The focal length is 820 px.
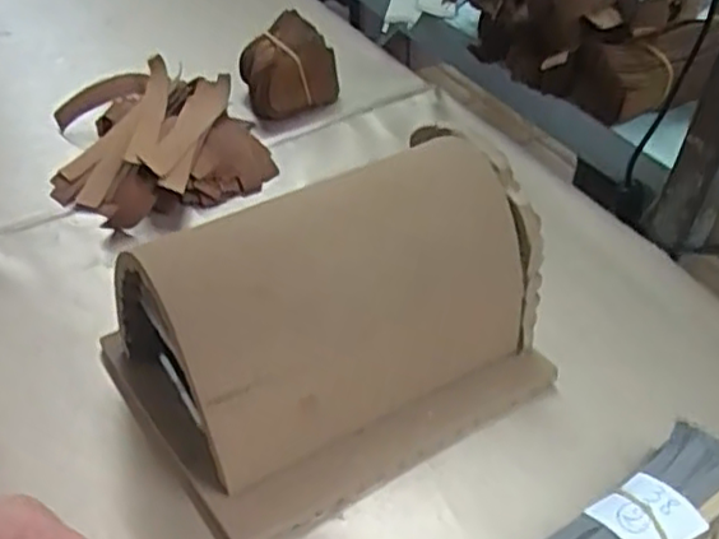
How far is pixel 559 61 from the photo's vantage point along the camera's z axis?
0.57 m

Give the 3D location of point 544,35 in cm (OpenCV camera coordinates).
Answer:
(12.8, -16.2, 58.3)

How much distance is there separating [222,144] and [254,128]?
0.121ft

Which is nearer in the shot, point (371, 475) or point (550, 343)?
point (371, 475)

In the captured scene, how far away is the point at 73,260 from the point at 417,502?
10.54 inches

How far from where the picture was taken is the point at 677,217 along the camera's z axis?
1.738 feet

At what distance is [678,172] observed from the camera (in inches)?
20.57

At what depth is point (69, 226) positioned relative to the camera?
536 millimetres

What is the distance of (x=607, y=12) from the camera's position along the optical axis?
22.45 inches

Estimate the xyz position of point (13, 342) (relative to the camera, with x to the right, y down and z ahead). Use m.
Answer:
(-0.201, 0.042, 0.465)

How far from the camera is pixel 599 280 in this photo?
522 mm

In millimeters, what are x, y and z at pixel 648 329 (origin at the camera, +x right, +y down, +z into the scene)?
(175, 37, 500)

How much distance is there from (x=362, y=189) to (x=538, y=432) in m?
0.16

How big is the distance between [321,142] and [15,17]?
0.34m

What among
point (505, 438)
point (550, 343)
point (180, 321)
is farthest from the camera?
point (550, 343)

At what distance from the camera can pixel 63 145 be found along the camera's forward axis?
2.017 ft

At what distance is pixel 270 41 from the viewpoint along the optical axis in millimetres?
628

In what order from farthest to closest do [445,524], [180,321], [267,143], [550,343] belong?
[267,143], [550,343], [445,524], [180,321]

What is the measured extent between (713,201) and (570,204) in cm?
9.2

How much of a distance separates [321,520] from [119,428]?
0.12 m

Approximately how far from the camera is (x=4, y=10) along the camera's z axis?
75.5 cm

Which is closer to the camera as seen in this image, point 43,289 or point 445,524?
point 445,524

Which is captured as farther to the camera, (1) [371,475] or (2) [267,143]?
(2) [267,143]
